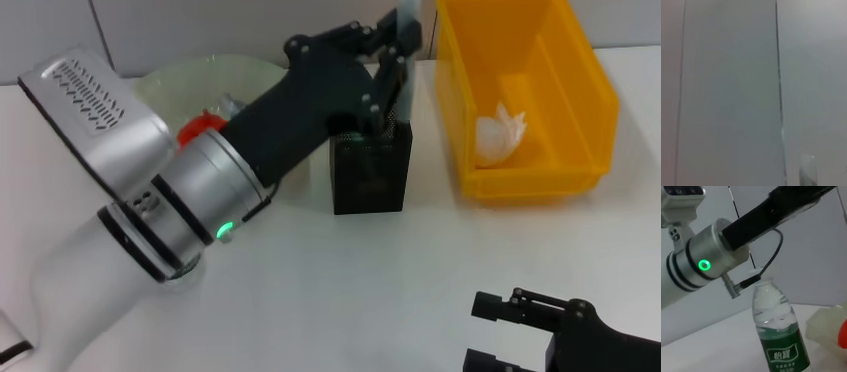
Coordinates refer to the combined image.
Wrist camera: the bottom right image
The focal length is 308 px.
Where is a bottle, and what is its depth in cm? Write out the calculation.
Position in the image: (780, 334)
Edge pixels: (757, 333), (797, 320)
Apparent size = √((797 - 757)² + (333 - 320)²) = 42 px
Real size ≈ 5.8 cm
Depth = focal length · real size / apparent size = 308 · 5.8 / 42 = 42.5 cm
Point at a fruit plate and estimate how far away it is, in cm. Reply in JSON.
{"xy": [829, 323], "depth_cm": 54.3}
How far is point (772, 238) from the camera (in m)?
0.893
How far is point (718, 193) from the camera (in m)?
1.001
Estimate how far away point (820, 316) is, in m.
0.553
